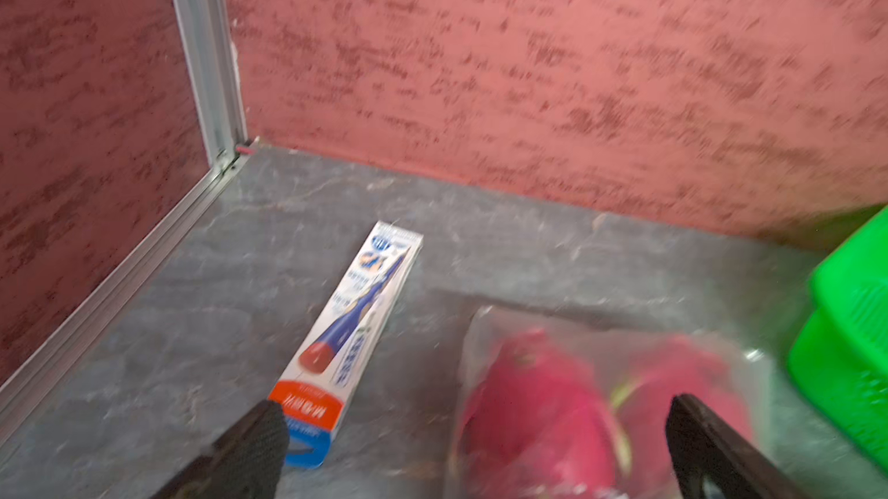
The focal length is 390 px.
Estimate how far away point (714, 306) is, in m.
0.426
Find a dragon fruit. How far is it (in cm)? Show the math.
Location: (540, 442)
Endpoints: (460, 469), (603, 398)
Apparent span = sqrt((603 - 460)^2 + (469 - 398)^2) = 160 px
Actual span ≈ 8.7 cm
Distance = focal length * actual span / apparent span = 390 * 8.7 / 160 = 21.2 cm
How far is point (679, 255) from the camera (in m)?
0.481
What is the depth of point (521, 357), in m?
0.228
